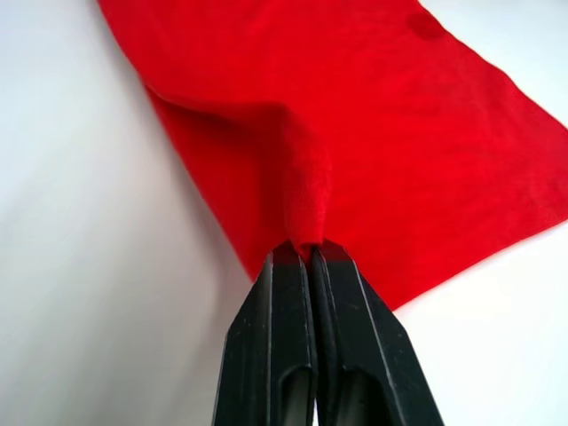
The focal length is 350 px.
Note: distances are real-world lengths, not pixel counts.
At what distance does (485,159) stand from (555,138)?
71mm

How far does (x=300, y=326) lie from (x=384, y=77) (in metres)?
0.226

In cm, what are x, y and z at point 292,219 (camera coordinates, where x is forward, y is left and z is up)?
(9.6, -0.2, -0.3)

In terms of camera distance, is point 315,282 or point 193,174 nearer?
point 315,282

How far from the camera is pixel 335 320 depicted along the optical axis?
6.2 centimetres

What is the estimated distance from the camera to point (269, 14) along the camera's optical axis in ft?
0.828

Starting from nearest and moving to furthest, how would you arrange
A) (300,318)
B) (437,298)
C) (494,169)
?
(300,318), (437,298), (494,169)

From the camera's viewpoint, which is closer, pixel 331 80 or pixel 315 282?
pixel 315 282

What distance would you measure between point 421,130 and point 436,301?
11.4 cm

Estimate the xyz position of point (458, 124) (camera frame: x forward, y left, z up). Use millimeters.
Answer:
(228, -115, 57)

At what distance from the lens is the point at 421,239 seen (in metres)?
0.169

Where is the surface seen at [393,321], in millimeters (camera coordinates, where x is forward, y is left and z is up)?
(64, -20, -21)

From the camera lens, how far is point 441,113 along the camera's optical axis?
232mm

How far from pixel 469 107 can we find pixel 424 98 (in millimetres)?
34

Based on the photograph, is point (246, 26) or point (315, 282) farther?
point (246, 26)

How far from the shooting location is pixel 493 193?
0.199 metres

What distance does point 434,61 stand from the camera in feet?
0.886

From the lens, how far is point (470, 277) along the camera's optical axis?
16.6 cm

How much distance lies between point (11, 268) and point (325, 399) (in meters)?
0.133

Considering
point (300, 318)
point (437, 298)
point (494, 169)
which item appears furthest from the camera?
point (494, 169)

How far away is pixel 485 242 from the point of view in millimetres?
177

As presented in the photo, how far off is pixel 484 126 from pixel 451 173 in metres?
0.060

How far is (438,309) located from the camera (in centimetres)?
15.3
